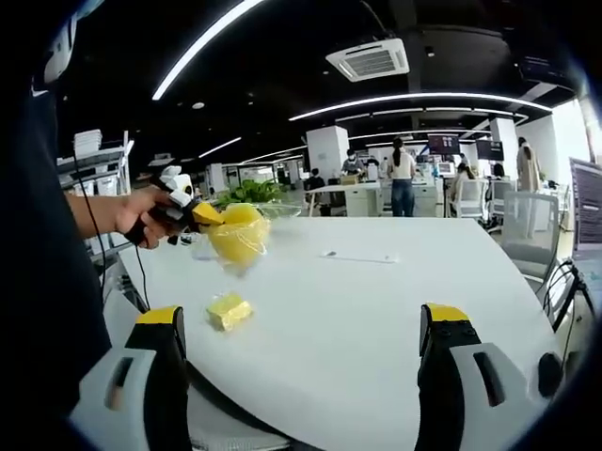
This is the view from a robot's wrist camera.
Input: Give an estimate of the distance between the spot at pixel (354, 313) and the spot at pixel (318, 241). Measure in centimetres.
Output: 54.5 centimetres.
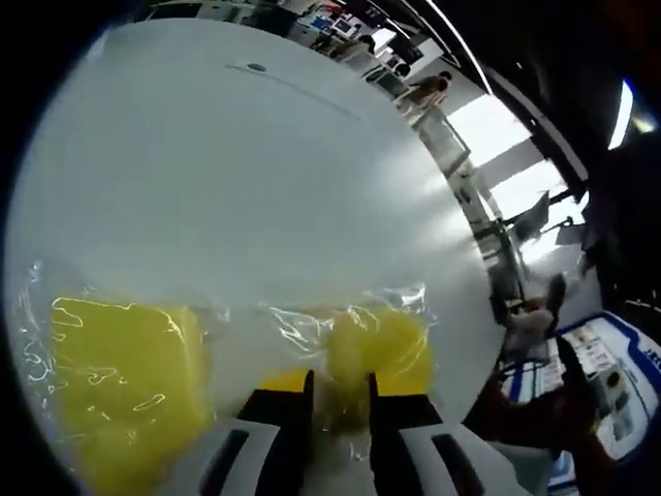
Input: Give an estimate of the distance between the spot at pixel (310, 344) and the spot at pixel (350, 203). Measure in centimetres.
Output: 14.9 centimetres.
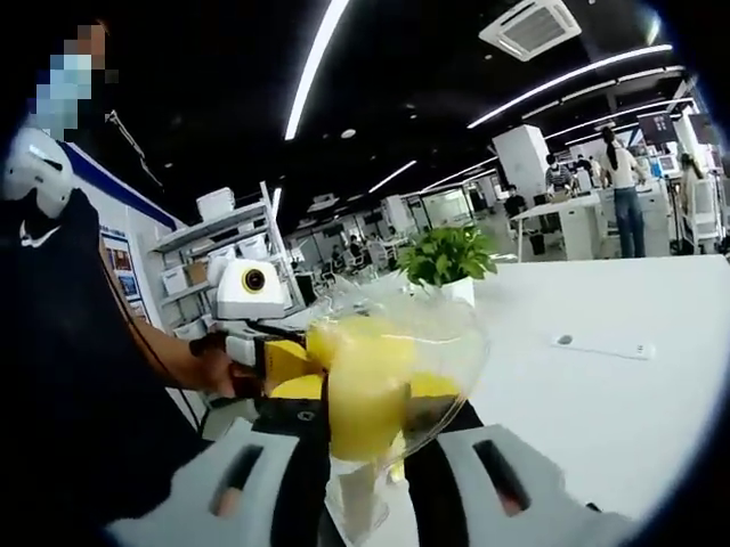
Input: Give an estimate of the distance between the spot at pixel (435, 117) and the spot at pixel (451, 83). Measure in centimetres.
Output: 94.7 centimetres.
